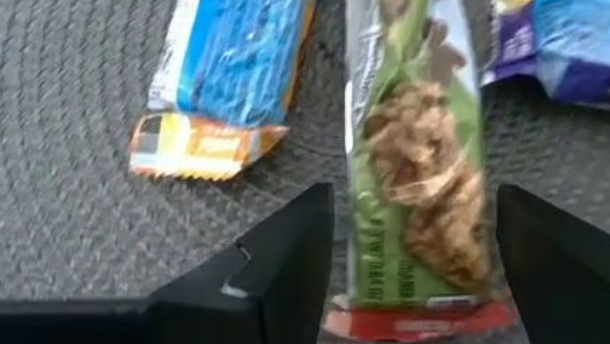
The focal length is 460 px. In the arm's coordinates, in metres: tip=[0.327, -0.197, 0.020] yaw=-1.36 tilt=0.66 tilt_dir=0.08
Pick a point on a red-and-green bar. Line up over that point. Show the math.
Red-and-green bar: at (415, 92)
Going straight down, the gripper lands at: (415, 203)
Error right in the picture ≈ -0.001 m
Error up in the picture ≈ 0.024 m
Picture right, in the arm's axes = (cos(yaw), sin(yaw)) = (cos(-1.36), sin(-1.36)) = (0.209, -0.978)
Picture up, in the arm's axes = (-sin(yaw), cos(yaw)) = (0.978, 0.209)
Move = error right × picture right + error up × picture up = -0.001 × (0.209, -0.978) + 0.024 × (0.978, 0.209) = (0.023, 0.006) m
Target = tip + move = (0.327, -0.197) + (0.023, 0.006) = (0.350, -0.191) m
Distance to move = √(0.023² + 0.006²) = 0.024 m
Lined up to begin with (within 0.02 m)? 0.024 ≥ 0.02, so no
